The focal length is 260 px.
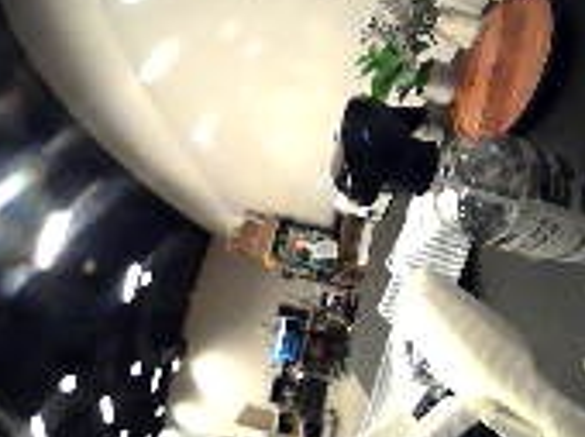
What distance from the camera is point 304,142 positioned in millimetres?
1397

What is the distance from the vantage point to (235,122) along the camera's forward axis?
1452 mm

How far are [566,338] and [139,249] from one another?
529.3cm

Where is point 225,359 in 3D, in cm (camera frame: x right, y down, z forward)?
(-156.4, 305.2, 555.6)

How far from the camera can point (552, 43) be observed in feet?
0.44

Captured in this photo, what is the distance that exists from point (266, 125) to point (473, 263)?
4.133 feet

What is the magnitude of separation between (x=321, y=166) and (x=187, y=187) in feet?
8.20

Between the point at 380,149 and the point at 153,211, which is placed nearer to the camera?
the point at 380,149

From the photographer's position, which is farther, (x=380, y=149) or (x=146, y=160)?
(x=146, y=160)

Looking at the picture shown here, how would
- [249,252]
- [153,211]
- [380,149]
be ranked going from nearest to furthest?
[380,149] → [249,252] → [153,211]

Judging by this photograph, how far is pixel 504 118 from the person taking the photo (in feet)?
0.76

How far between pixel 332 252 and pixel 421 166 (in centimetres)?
167.8

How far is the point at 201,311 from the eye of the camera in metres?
6.08

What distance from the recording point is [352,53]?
754 millimetres

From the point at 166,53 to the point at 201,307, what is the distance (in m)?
5.96

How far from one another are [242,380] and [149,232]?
3.44 m

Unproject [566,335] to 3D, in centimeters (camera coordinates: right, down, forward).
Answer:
(21.1, 11.6, 13.4)

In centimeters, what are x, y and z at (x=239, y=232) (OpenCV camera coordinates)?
(-57.8, 15.6, 293.1)

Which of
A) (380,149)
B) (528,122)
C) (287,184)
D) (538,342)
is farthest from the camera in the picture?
(287,184)

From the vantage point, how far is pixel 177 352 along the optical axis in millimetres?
5666

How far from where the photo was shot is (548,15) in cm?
12.9

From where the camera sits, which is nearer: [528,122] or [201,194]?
[528,122]

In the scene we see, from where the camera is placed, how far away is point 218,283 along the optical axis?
627.9 cm
